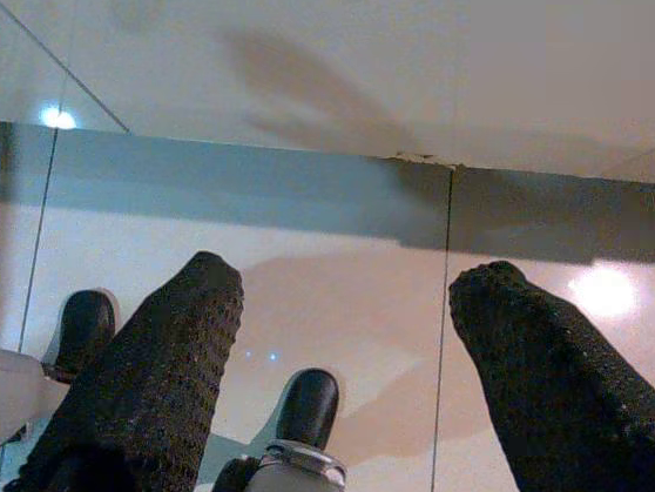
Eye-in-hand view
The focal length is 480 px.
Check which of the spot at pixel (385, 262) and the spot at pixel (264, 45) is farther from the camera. the spot at pixel (385, 262)
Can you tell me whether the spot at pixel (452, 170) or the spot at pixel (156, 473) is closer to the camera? the spot at pixel (156, 473)
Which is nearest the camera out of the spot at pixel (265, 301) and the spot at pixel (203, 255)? the spot at pixel (203, 255)
